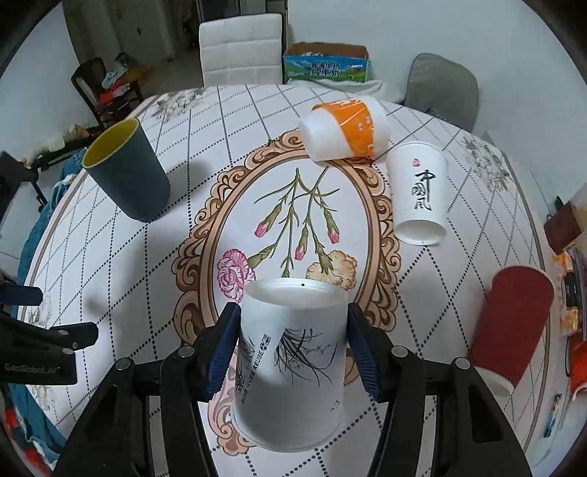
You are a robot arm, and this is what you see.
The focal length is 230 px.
Q: How far into the scene is the spot at pixel (406, 264), counting from the camera?
A: 19.5 cm
Q: From the camera, how far is the spot at pixel (292, 155)?
A: 25.5 cm
Q: depth from camera for the spot at pixel (418, 180)
A: 18.2 cm
